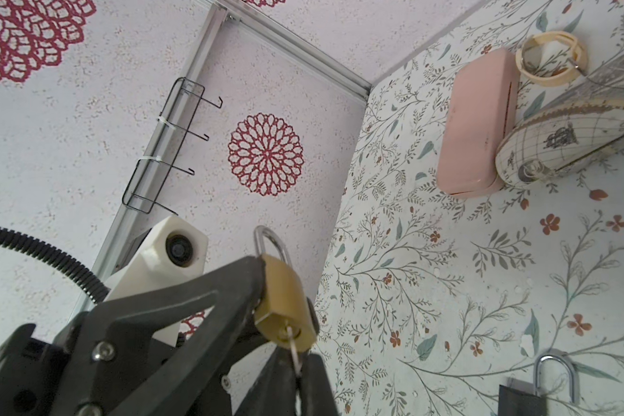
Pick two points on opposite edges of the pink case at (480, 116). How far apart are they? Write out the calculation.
Actual span ≈ 16.6 cm
Endpoints: (467, 197), (491, 52)
Span in pixels = √((491 - 467)² + (197 - 52)²) = 147 px
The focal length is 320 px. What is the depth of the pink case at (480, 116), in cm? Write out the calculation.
Depth = focal length × actual span / span in pixels = 320 × 16.6 / 147 = 36.1 cm
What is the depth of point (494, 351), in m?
0.282
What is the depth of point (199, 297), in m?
0.111
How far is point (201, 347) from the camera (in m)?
0.096
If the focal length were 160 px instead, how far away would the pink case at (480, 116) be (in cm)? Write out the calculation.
Depth = focal length × actual span / span in pixels = 160 × 16.6 / 147 = 18.1 cm
